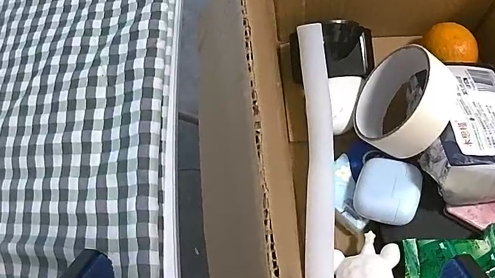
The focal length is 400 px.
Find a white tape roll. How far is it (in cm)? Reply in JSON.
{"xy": [422, 128], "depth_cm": 25.6}
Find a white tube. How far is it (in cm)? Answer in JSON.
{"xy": [318, 241], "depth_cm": 28.0}
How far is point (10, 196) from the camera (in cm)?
28.3
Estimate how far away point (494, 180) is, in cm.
24.8
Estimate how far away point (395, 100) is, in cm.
31.9
